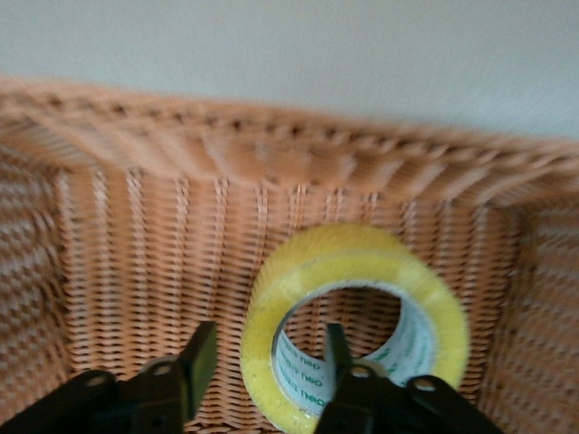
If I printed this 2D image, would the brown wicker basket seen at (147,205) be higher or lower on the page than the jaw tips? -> Higher
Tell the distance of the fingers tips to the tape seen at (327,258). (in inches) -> About 2 inches
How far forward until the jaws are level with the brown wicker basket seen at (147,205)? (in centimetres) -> About 4 centimetres
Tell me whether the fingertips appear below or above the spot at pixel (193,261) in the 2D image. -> Below
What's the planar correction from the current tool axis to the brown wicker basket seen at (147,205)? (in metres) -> 0.07 metres left and 0.07 metres up
